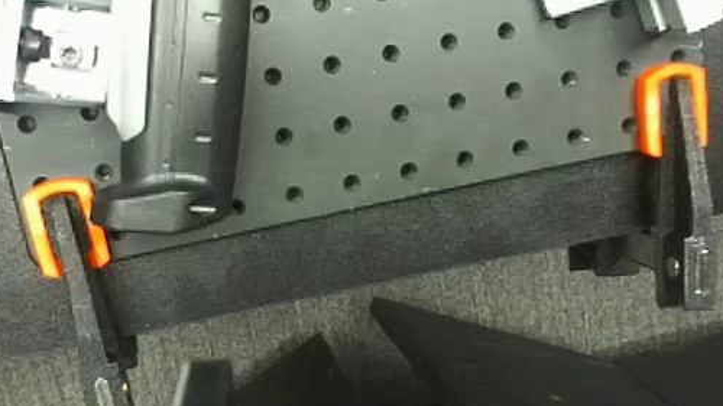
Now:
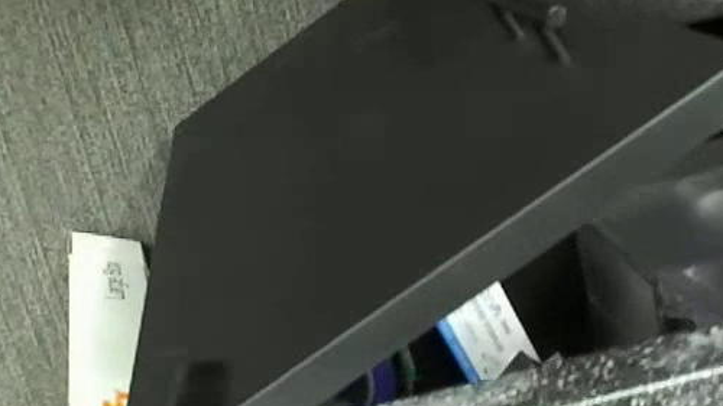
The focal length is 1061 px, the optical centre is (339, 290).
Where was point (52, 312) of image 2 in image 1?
out of view
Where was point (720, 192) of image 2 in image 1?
out of view
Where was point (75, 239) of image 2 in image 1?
out of view
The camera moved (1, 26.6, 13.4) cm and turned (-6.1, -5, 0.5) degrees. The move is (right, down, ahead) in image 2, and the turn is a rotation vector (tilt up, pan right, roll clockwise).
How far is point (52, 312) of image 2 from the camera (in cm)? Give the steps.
In image 1: out of view, so can't triangulate
Depth ≈ 128.0 cm
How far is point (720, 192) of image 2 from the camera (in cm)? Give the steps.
In image 1: out of view, so can't triangulate
Depth ≈ 73.6 cm
